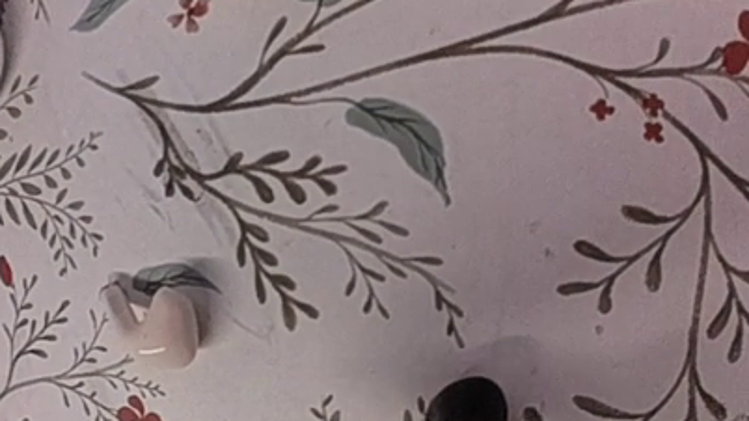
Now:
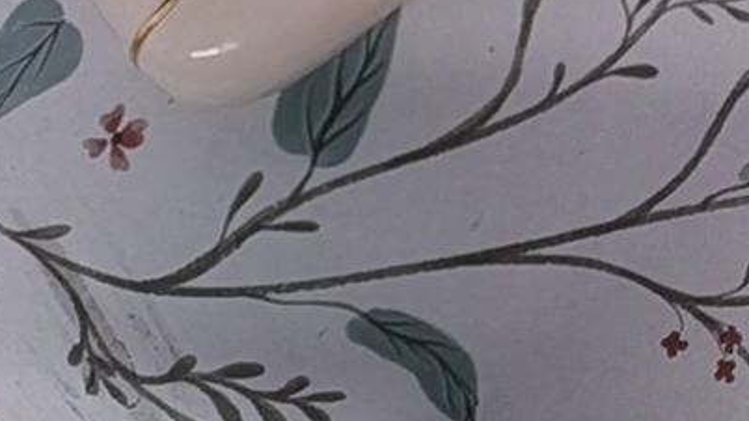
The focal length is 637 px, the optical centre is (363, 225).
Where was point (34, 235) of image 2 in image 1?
[134, 87]
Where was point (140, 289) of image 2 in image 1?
[205, 110]
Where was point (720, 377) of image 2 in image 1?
[649, 137]
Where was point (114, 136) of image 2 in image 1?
[188, 11]
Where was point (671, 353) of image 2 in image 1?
[600, 116]
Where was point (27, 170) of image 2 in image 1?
[129, 44]
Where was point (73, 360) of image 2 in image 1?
[157, 172]
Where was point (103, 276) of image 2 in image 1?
[180, 106]
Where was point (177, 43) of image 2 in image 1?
out of view
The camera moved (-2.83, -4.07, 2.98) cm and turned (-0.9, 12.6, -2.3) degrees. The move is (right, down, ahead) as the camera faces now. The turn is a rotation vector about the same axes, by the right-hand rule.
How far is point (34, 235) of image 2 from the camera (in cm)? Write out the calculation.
Same point in image 1: (134, 87)
Lens distortion: too large to triangulate
Estimated depth ≈ 10.2 cm
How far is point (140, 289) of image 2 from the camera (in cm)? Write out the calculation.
Same point in image 1: (205, 110)
Lens distortion: too large to triangulate
Estimated depth ≈ 9.9 cm
